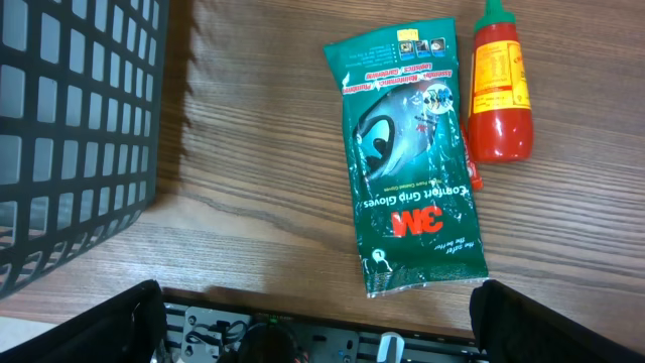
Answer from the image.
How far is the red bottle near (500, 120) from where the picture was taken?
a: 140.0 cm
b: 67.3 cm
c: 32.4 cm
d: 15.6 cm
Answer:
c
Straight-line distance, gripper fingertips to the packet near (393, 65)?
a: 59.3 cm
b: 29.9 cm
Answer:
b
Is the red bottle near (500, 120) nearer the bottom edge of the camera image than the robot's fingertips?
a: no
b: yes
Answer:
a
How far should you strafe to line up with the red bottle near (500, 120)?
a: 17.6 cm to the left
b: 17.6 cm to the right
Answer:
b
